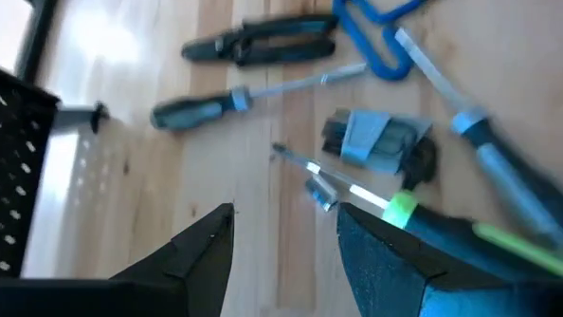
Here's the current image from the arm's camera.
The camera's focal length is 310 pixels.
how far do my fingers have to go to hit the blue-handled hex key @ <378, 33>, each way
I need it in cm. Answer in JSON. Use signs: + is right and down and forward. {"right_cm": 8.6, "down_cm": -7.0, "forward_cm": 17.9}
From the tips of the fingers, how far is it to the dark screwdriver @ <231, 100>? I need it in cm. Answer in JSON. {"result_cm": 18.1}
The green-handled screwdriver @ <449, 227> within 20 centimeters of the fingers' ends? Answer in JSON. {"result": true}
